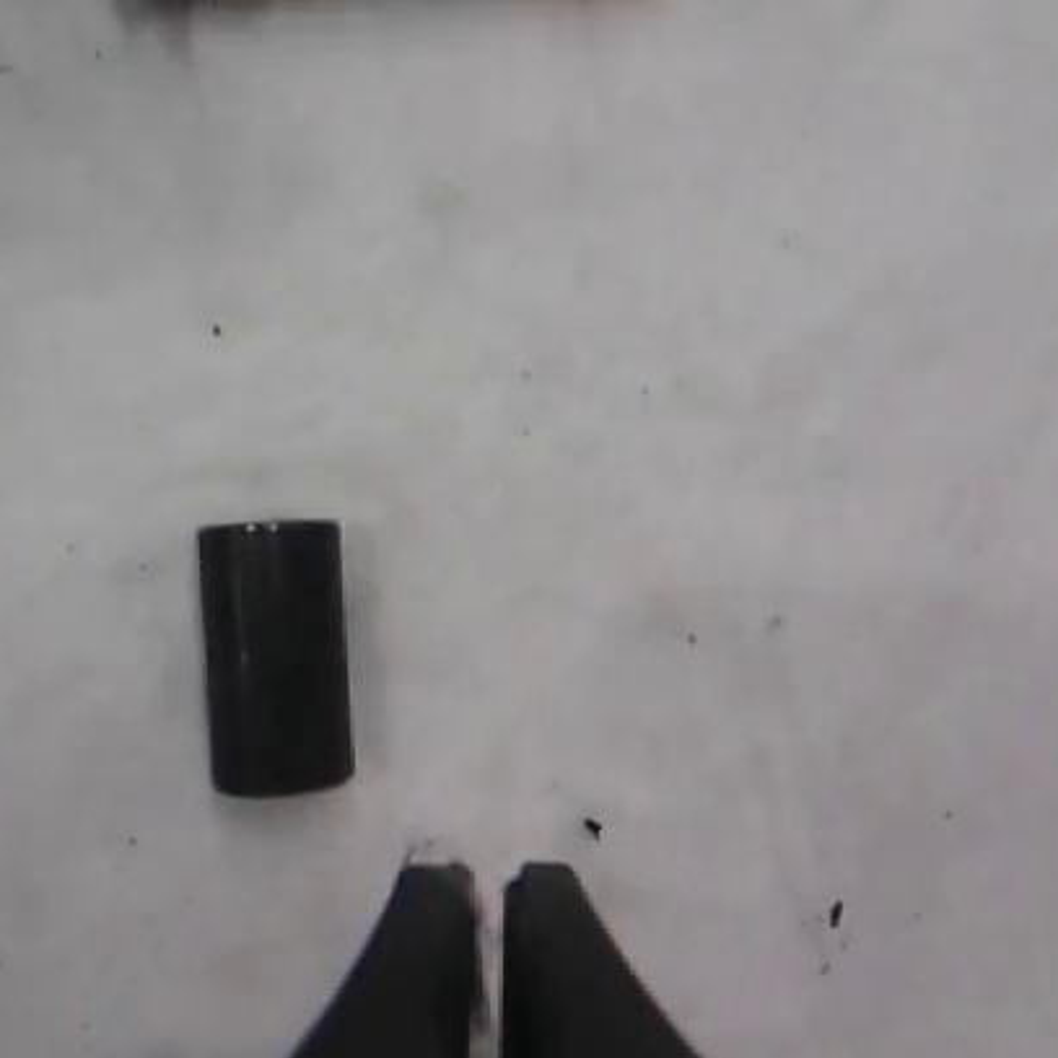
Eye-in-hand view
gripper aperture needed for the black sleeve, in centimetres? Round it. approximately 2cm
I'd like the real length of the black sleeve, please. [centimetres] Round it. approximately 3cm
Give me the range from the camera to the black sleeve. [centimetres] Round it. approximately 16cm
